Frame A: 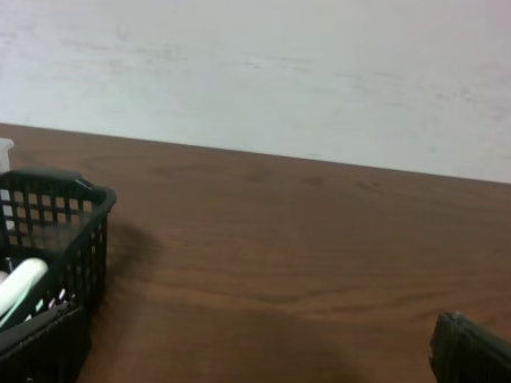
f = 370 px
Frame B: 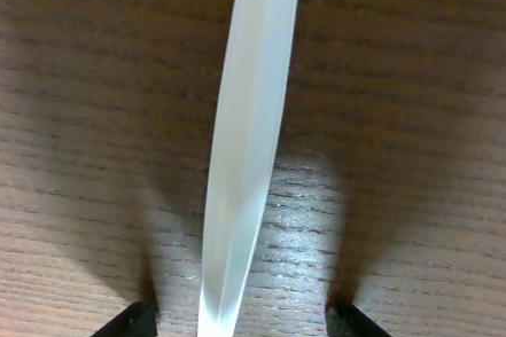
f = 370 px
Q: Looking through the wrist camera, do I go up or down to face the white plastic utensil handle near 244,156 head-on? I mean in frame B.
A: up
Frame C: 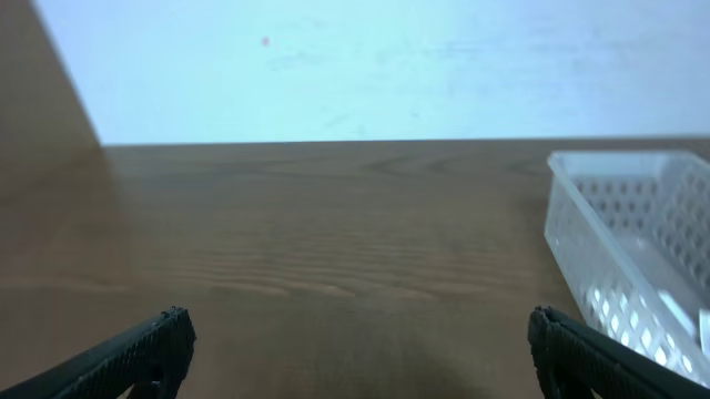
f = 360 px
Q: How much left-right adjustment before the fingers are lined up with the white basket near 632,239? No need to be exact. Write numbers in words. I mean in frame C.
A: right by eleven inches
